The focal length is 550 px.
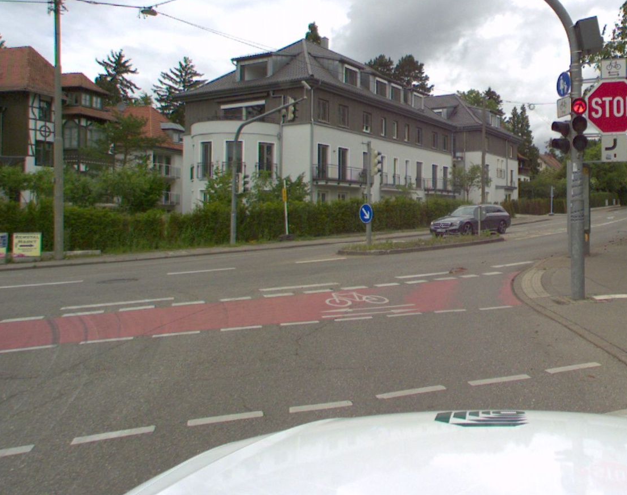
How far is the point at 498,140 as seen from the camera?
59.7 meters

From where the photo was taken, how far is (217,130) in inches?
1486

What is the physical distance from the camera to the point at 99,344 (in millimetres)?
7253

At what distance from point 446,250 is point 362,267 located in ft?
16.7

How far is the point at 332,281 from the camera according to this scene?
11336 mm

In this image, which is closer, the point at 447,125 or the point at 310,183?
the point at 310,183

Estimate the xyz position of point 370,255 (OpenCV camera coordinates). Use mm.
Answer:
(1793, 248, 16859)

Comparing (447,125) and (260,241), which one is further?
(447,125)

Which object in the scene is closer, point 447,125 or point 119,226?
point 119,226

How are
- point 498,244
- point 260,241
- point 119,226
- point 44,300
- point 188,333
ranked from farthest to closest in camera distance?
1. point 260,241
2. point 119,226
3. point 498,244
4. point 44,300
5. point 188,333

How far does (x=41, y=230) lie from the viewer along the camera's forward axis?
25.3m

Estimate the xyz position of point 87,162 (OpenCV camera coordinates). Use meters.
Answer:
(-17.46, -7.09, 51.79)

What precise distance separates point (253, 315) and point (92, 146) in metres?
48.1

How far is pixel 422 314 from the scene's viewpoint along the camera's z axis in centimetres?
772

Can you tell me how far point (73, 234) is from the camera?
2578cm

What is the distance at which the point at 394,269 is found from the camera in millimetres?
13029

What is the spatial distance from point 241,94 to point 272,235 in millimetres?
15314

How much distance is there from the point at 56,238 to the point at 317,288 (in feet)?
53.8

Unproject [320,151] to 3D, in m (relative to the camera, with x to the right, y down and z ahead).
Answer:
(0.69, -6.36, 37.78)

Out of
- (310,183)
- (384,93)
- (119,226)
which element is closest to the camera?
(119,226)

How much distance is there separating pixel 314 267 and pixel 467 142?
4700 centimetres

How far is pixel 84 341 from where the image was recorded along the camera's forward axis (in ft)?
24.1

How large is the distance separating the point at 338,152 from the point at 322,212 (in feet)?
32.2
